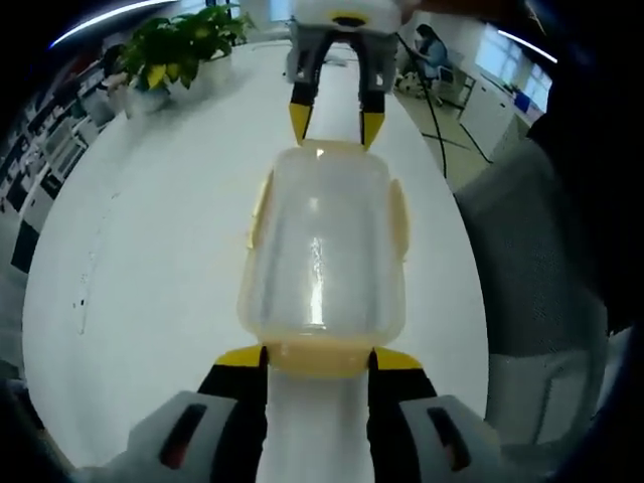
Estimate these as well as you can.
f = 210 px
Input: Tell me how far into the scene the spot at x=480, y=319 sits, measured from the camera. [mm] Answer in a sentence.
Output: The distance from the camera to the spot at x=480, y=319 is 195 millimeters.
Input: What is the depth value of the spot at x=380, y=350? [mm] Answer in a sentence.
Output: Seen from the camera, the spot at x=380, y=350 lies at a depth of 101 millimeters.
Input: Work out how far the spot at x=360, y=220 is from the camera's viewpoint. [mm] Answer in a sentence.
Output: The distance between the lens and the spot at x=360, y=220 is 208 millimeters.
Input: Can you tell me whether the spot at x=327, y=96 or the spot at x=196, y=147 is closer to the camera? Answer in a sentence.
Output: Looking at the spot at x=327, y=96 and the spot at x=196, y=147, what sits nearer the lens is the spot at x=196, y=147.
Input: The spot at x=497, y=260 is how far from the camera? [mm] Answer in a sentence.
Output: From where the picture was taken, the spot at x=497, y=260 is about 226 millimeters away.
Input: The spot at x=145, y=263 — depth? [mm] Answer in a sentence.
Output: Looking through the camera, the spot at x=145, y=263 is about 207 millimeters away.
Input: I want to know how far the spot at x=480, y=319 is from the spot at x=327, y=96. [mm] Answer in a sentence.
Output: Measured point to point, the spot at x=480, y=319 and the spot at x=327, y=96 are 519 millimeters apart.
